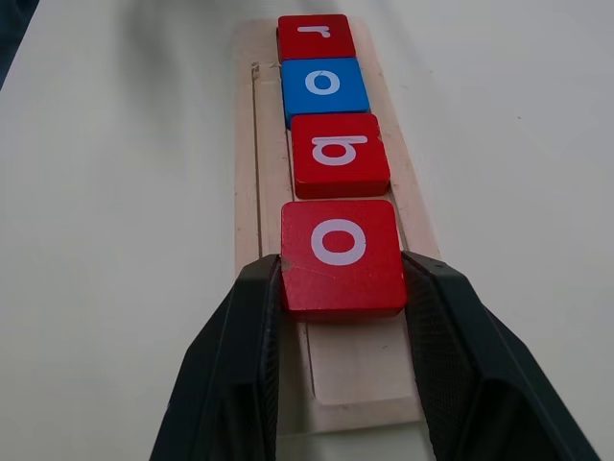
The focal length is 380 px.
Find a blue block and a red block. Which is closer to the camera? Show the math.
Blue block: pixel (318, 85), depth: about 14.6 cm
Red block: pixel (342, 264), depth: about 9.4 cm
Compare the depths: 9.4 < 14.6
Closer to the camera: red block
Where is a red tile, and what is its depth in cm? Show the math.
Position in the image: (317, 36)
Edge pixels: (279, 39), (350, 34)
Size in pixels = sqrt((350 - 279)^2 + (39 - 34)^2) = 71 px
Real size: about 3.1 cm
Distance = focal length * real size / size in pixels = 380 * 3.1 / 71 = 16.6 cm
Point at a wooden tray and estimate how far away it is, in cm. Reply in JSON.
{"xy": [346, 375], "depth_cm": 9.7}
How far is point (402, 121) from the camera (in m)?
0.15
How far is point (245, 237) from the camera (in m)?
0.12
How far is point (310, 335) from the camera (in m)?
0.10
